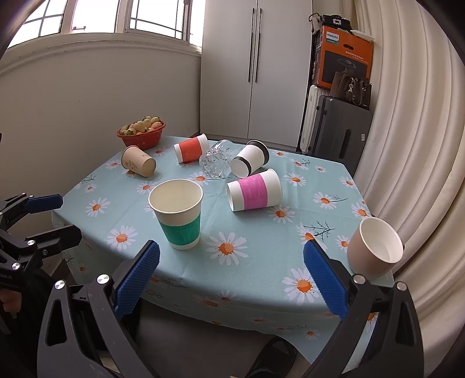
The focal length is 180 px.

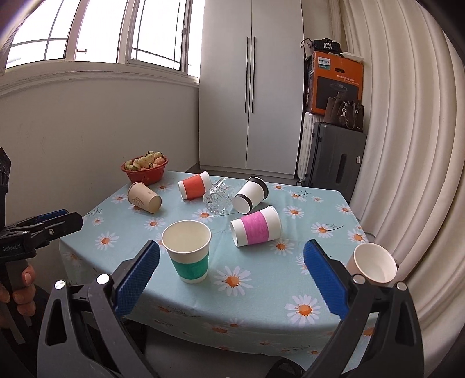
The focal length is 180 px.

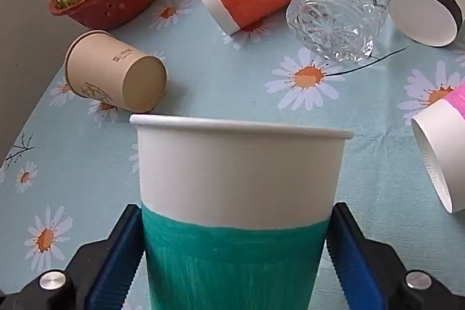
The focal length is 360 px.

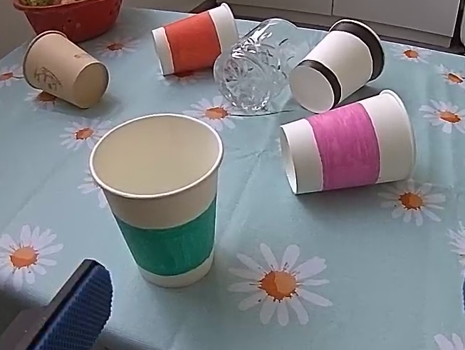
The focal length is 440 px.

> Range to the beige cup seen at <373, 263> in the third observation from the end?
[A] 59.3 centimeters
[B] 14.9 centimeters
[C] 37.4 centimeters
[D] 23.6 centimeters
[D]
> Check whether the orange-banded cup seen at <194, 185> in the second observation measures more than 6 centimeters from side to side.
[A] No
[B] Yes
[B]
